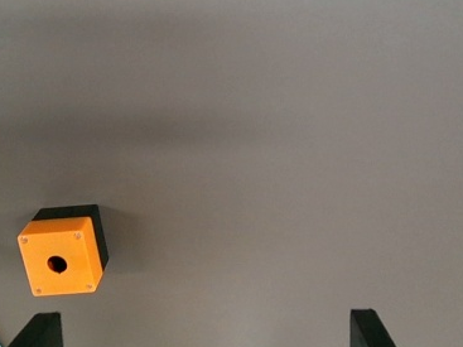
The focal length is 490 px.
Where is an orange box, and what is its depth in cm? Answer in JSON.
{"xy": [63, 251], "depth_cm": 52.9}
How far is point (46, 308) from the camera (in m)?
0.63
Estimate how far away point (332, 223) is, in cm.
58.4
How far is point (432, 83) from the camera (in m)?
0.52
